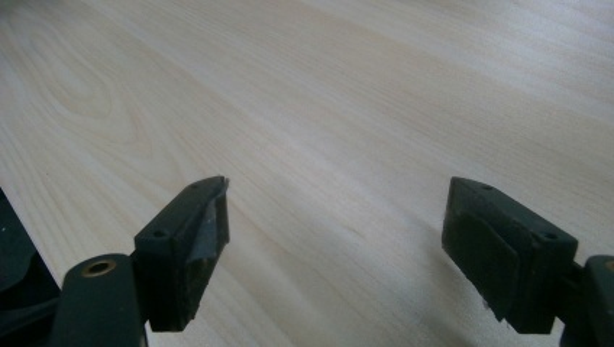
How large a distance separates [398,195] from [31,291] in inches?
6.32

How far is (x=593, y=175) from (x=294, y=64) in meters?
0.14

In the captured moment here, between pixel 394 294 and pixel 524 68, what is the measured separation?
4.72 inches

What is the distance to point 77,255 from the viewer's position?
14.0 centimetres

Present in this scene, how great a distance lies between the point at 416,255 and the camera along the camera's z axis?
0.12 metres

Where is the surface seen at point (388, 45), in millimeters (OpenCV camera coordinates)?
(43, -68, 166)

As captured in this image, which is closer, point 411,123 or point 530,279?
point 530,279

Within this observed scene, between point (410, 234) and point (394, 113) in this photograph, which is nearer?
point (410, 234)

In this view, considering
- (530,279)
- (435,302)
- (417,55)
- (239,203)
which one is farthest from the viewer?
(417,55)

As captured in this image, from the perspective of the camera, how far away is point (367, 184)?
0.434ft

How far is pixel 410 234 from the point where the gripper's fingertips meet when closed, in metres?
0.04

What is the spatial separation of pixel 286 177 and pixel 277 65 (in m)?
0.07

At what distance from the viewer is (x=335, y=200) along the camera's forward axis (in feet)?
0.43

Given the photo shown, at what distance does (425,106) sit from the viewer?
0.14 metres

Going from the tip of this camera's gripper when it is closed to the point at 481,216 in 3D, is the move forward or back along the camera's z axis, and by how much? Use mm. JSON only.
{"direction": "back", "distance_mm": 34}

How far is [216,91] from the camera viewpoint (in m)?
0.17

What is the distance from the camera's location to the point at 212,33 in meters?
0.20

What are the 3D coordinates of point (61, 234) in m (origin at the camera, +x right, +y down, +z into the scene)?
(-0.115, 0.029, 0.147)

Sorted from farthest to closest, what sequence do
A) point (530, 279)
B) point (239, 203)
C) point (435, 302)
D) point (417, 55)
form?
point (417, 55), point (239, 203), point (435, 302), point (530, 279)

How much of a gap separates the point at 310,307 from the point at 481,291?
0.192 ft

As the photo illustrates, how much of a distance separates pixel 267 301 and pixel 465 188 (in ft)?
0.26

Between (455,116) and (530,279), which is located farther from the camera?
(455,116)

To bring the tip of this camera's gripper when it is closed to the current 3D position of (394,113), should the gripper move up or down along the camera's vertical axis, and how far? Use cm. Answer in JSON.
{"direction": "up", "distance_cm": 3.4}

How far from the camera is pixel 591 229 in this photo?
0.361 feet

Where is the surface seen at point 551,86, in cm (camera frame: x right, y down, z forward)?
(10.8, -3.9, 13.8)

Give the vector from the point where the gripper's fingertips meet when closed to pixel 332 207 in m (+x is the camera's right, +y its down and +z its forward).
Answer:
(0.002, 0.008, 0.018)

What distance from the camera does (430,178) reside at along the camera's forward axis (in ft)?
0.42
